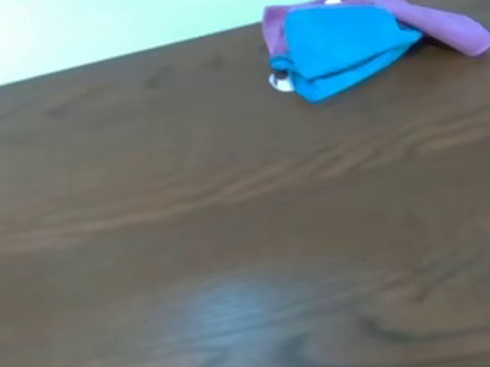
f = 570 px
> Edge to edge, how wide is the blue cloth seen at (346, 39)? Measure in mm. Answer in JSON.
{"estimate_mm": 146}
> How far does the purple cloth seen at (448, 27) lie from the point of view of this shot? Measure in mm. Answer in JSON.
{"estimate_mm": 706}
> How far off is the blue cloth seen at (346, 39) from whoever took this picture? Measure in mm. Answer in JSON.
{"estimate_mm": 695}
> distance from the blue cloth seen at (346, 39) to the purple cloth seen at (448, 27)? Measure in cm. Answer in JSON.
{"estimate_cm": 13.1}
